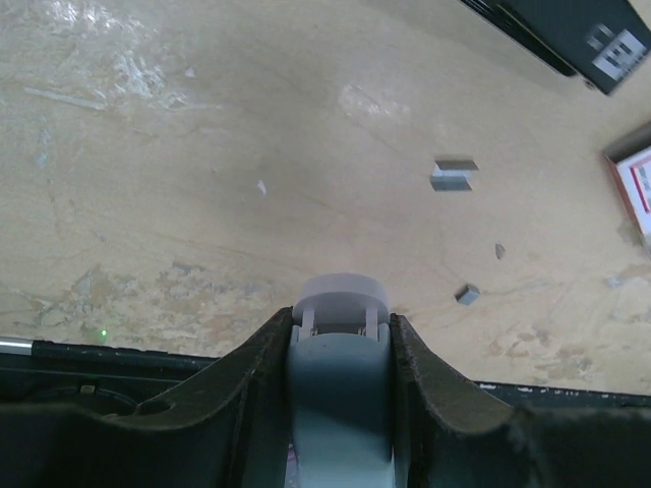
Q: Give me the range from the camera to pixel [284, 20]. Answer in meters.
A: 0.161
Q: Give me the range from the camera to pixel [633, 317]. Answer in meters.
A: 0.331
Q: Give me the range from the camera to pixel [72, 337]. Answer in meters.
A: 0.269
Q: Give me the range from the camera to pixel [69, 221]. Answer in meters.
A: 0.212
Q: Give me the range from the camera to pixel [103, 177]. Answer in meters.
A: 0.199
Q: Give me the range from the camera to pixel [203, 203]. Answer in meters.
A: 0.213
